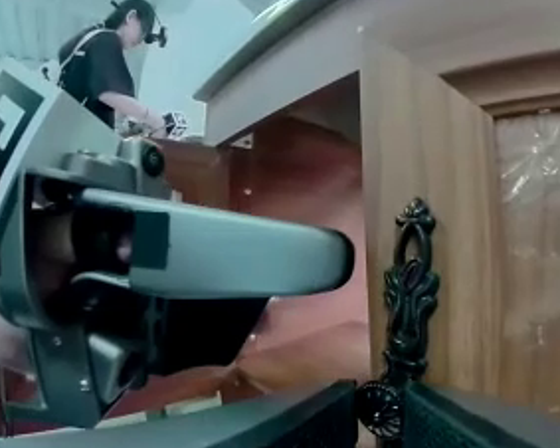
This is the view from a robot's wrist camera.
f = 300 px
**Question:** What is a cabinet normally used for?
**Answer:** It is used for storing things out of sight and keeping them tidy.

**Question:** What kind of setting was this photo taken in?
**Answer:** It is an indoor space with wooden furniture and a person standing in the background.

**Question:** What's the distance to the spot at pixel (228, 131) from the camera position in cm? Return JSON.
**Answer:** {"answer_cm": 35.6}

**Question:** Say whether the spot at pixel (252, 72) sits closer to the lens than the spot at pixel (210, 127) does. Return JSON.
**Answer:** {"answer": true}

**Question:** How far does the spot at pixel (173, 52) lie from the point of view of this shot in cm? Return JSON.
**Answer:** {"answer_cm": 296.2}

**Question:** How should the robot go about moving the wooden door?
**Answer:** Grip it gently by its metal pull and swing it slowly along its hinge without forcing it.

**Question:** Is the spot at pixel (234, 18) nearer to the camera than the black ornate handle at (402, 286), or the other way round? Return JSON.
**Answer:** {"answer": "black ornate handle at (402, 286)"}

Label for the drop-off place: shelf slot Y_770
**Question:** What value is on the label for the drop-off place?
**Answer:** Y_770

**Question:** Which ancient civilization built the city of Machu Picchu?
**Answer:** The Inca

